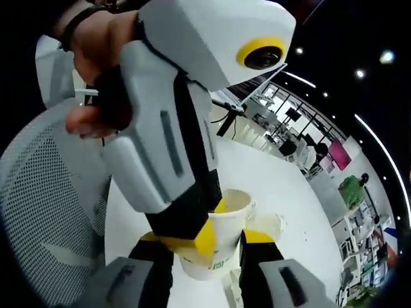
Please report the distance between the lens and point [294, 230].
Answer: The camera is 36.1 cm from point [294, 230].
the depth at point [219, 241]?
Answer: Maybe 8.8 cm.
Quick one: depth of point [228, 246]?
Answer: Roughly 9.4 cm.
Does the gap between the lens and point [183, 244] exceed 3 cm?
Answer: Yes
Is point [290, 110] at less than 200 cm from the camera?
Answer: No
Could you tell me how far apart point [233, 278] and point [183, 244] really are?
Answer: About 21.6 cm.
